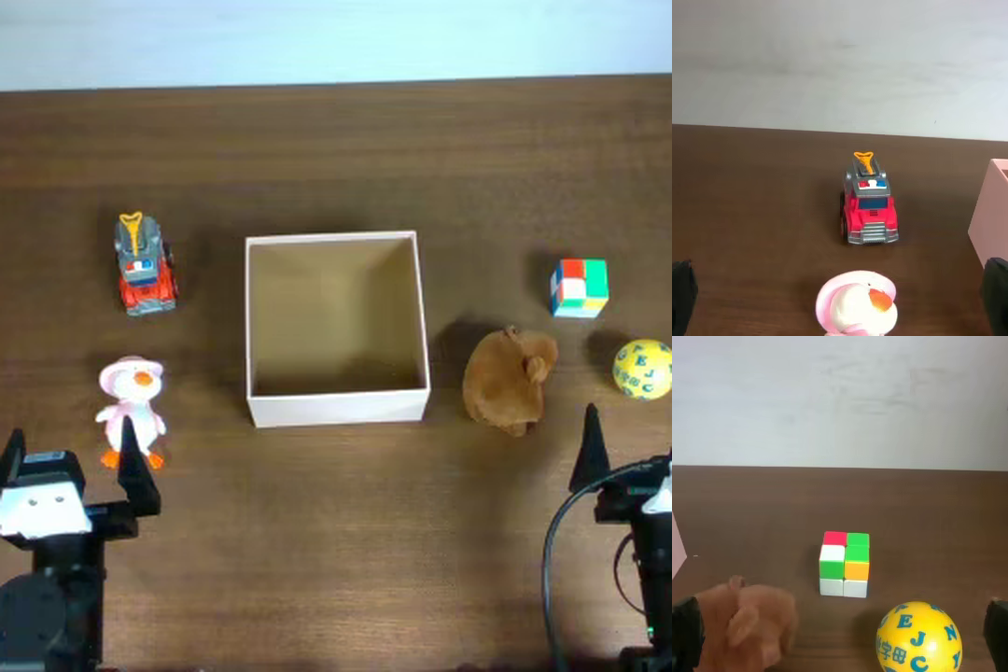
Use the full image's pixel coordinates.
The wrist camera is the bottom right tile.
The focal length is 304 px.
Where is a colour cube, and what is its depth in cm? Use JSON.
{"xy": [845, 563], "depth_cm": 29.4}
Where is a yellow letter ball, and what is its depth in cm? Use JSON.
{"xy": [919, 637], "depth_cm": 21.1}
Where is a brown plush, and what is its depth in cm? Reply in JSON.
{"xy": [753, 625], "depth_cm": 21.2}
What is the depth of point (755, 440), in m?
0.59
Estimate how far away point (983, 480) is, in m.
0.58
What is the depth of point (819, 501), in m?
0.49
